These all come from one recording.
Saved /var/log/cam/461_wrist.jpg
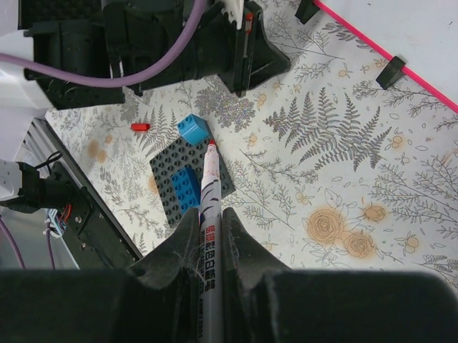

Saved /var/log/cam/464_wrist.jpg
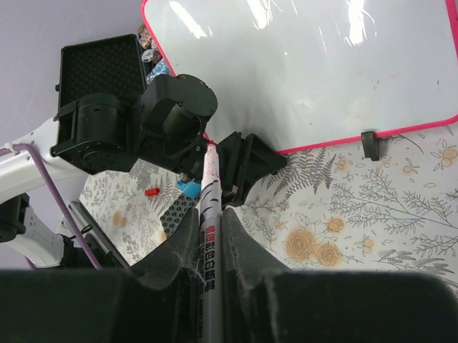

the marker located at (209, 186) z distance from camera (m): 0.148
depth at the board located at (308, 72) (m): 0.376
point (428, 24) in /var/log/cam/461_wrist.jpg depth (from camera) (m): 0.317
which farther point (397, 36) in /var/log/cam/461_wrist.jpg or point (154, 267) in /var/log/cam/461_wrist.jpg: point (397, 36) in /var/log/cam/461_wrist.jpg
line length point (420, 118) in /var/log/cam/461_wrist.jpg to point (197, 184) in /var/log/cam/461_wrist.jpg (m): 0.289
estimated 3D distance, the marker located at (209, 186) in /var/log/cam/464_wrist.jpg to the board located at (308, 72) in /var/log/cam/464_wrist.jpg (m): 0.281
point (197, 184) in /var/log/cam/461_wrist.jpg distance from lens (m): 0.462
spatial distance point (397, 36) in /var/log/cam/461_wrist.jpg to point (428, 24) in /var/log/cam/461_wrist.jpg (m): 0.027
